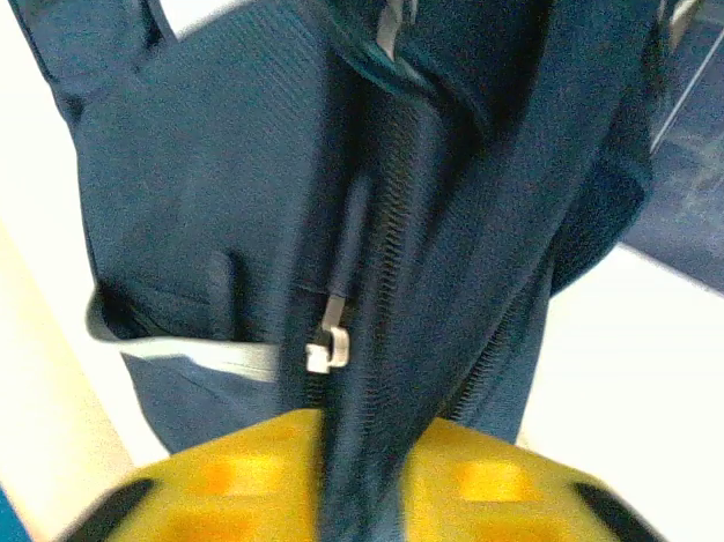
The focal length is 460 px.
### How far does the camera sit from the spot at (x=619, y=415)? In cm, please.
18.6 cm.

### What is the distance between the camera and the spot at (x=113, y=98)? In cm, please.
20.7 cm.

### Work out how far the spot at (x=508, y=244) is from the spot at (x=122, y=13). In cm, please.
19.8 cm.

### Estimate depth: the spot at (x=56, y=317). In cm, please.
62.6 cm.

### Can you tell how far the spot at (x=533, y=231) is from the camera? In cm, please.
7.9 cm.

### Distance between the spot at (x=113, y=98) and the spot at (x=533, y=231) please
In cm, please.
20.6 cm.

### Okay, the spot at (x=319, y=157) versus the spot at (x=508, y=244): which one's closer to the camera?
The spot at (x=508, y=244).

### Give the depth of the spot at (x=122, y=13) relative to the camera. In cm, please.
19.0 cm.

